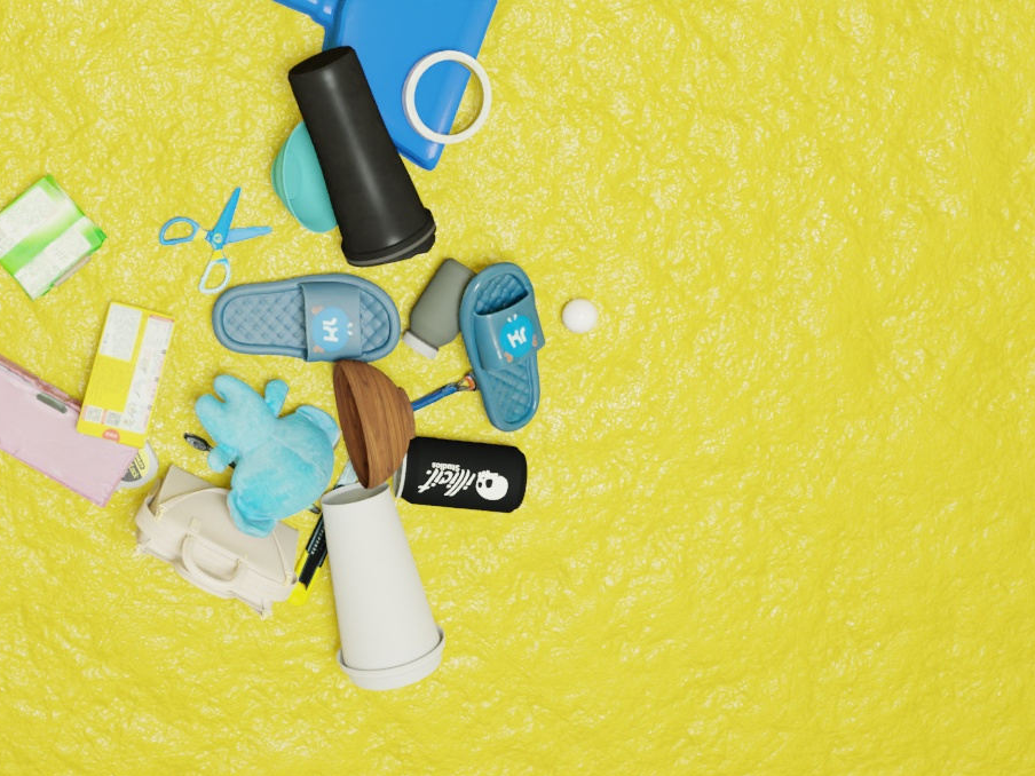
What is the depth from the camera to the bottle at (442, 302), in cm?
118.8
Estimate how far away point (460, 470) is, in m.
1.19
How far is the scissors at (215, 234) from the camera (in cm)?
117.0
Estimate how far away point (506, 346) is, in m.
1.16
